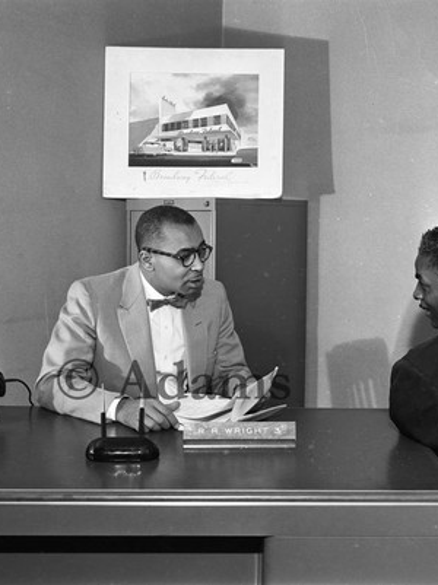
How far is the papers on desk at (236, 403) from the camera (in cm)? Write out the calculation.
Endpoints: (174, 413), (274, 380)
True size: about 25.2 cm
Apparent size = sqrt((274 - 174)^2 + (413 - 380)^2) = 105 px
Focal length: about 880 px
Depth = focal length * true size / apparent size = 880 * 25.2 / 105 = 211.2 cm
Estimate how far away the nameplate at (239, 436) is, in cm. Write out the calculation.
Endpoints: (181, 436), (296, 434)
True size: about 25.5 cm
Apparent size = sqrt((296 - 181)^2 + (436 - 434)^2) = 115 px
Depth = focal length * true size / apparent size = 880 * 25.5 / 115 = 195.1 cm
